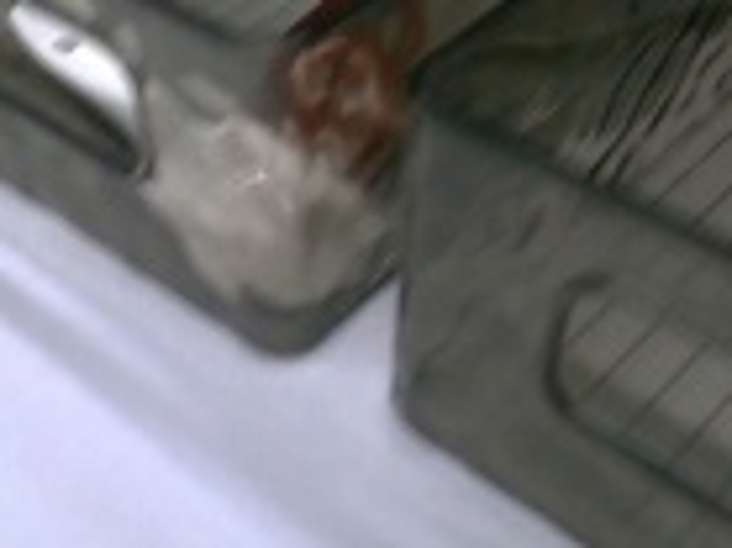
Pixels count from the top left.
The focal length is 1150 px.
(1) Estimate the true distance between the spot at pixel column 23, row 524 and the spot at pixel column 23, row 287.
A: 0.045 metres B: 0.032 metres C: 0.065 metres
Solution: C: 0.065 metres
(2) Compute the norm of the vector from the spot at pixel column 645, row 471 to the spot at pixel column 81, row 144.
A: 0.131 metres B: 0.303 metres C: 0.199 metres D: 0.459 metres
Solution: A: 0.131 metres
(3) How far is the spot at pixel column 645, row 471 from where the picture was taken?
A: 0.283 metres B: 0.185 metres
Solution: B: 0.185 metres
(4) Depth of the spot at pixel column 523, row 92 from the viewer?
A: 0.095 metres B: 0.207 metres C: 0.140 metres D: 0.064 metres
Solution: B: 0.207 metres
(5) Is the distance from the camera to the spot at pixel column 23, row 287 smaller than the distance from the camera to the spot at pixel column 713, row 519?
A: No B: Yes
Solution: A: No
